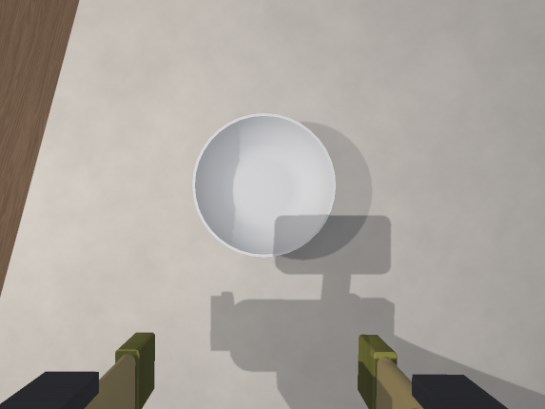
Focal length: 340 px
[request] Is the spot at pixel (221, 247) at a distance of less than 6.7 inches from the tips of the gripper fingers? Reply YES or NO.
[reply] NO
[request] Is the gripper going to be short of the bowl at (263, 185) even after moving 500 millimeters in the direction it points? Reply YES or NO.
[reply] NO
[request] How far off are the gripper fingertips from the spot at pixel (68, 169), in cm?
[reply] 38.6 centimeters
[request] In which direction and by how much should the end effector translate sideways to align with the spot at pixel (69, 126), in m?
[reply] 0.233 meters left
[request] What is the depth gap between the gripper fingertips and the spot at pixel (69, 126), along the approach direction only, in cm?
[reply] 28.0 centimeters
